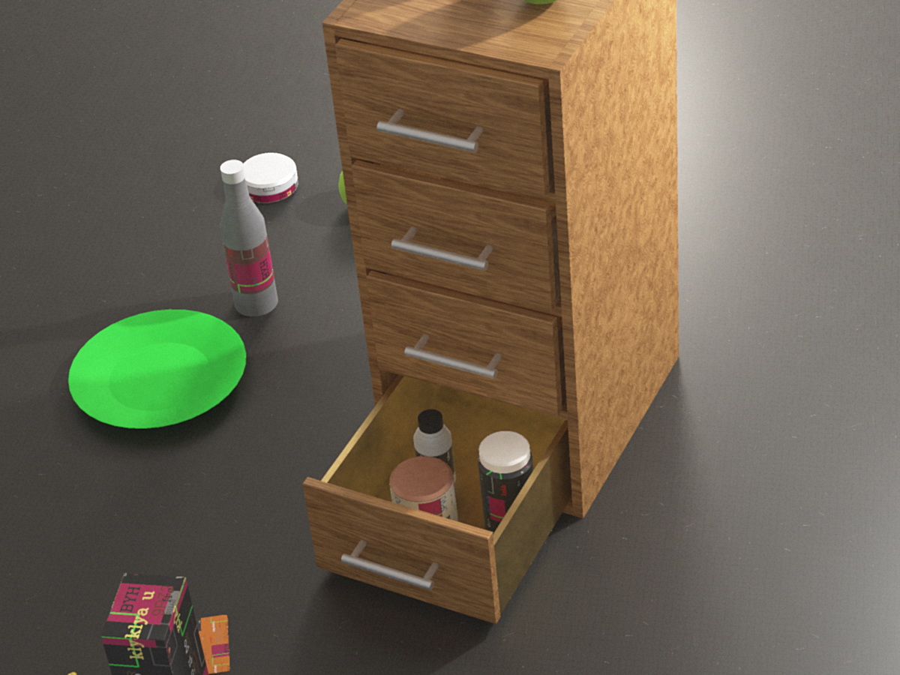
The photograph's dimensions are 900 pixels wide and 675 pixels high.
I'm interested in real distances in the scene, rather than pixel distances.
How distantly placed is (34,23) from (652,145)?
1.441 m

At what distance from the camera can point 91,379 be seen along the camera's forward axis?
8.971ft

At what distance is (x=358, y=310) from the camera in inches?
110.92

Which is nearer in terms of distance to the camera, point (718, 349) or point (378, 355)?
point (378, 355)

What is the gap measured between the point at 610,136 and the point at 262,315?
741 millimetres

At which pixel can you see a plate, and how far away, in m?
[157, 368], 2.753 m

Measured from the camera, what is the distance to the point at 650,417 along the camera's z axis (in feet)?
8.572

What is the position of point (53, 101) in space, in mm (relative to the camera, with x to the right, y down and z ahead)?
(-627, -373, 3268)

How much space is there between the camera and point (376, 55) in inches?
84.72

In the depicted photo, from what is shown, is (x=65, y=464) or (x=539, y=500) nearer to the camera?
(x=539, y=500)

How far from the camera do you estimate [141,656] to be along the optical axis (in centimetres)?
218.5

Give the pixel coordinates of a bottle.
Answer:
(246,246)

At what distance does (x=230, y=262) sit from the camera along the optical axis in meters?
2.774

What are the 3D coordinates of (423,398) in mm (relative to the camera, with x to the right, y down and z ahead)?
(-33, 76, 2586)

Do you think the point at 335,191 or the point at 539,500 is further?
the point at 335,191

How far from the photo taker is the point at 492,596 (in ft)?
7.621

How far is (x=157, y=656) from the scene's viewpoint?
2.181 meters

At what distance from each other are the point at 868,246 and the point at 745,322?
0.233 meters

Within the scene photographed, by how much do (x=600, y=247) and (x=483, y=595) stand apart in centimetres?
41.3
